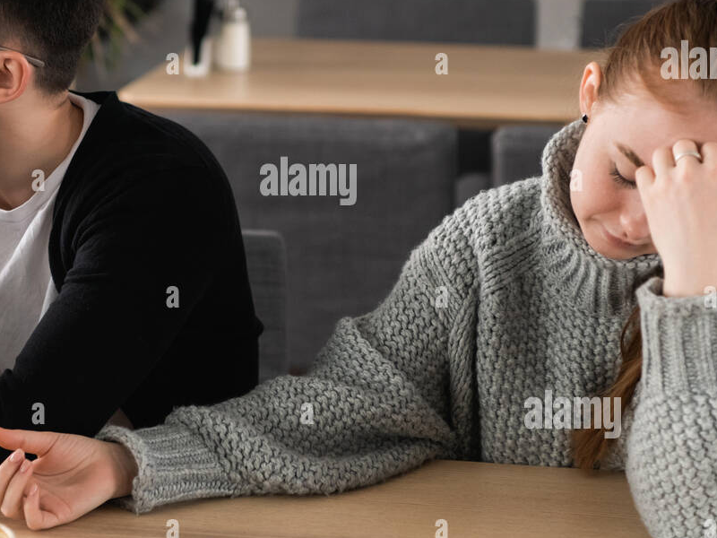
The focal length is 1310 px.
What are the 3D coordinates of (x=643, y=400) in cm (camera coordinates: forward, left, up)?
(117, -25, -12)

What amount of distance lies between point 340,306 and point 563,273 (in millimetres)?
1328

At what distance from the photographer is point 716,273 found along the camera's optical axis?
3.80 feet

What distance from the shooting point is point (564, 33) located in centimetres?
564

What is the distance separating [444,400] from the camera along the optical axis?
1.43 metres

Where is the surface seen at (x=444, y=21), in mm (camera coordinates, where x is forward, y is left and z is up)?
(3753, -246, 713)

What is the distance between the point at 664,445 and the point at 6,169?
2.46ft

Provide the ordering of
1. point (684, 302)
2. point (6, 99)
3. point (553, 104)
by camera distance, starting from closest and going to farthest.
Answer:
point (684, 302) → point (6, 99) → point (553, 104)

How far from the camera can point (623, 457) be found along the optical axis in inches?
51.5

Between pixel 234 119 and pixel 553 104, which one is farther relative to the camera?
pixel 553 104

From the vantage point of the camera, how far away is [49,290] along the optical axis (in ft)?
4.66

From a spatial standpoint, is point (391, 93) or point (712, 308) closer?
point (712, 308)

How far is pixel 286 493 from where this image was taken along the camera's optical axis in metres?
1.21

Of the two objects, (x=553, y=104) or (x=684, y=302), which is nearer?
(x=684, y=302)

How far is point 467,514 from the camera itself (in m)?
1.19

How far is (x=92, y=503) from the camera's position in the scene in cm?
113

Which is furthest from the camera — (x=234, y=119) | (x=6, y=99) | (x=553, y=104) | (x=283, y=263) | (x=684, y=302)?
(x=553, y=104)

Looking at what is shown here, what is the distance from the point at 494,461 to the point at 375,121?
3.76 feet

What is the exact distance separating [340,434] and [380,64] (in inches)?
86.5

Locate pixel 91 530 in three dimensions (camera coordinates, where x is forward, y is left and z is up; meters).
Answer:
(1.12, 0.23, -0.22)

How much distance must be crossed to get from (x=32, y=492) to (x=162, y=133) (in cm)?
47

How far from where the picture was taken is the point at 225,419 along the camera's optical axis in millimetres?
1247

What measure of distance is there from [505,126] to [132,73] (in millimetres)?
3181
